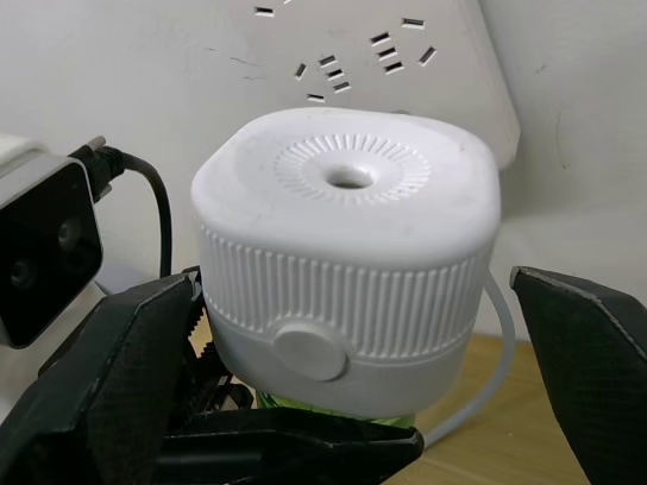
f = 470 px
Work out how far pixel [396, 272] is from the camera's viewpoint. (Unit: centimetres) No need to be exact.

approx. 8 centimetres

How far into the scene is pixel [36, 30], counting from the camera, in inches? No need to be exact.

approx. 14 inches

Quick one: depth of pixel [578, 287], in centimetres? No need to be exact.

approx. 8 centimetres

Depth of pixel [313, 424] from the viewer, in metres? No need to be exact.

approx. 0.10 metres

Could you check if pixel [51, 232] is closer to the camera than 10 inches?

yep

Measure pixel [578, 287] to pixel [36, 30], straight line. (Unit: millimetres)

approx. 410 millimetres

